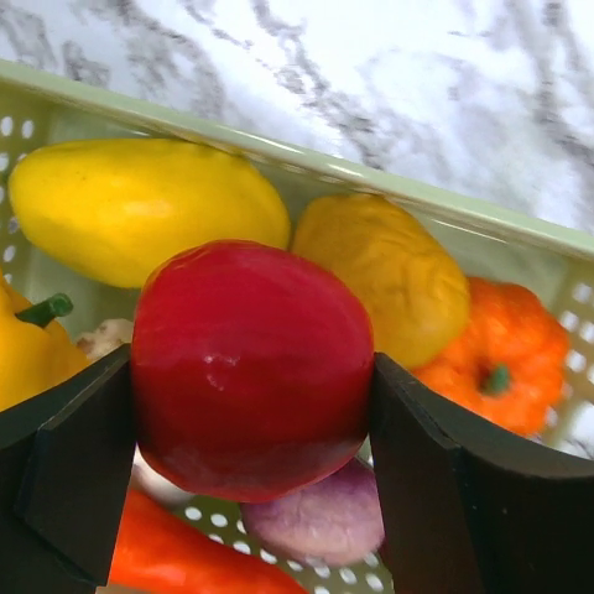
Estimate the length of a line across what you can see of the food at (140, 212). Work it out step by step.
Physical size: about 11.2 cm
Opposite edges: (15, 212), (287, 212)
Apparent size = 287 - 15 = 272 px
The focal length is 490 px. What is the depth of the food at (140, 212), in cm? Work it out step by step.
Distance from the camera = focal length * physical size / apparent size = 490 * 11.2 / 272 = 20.2 cm
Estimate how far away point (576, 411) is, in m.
0.213
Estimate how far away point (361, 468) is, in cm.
23.3
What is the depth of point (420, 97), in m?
0.229
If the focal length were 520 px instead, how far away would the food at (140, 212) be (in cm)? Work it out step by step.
Distance from the camera = focal length * physical size / apparent size = 520 * 11.2 / 272 = 21.4 cm
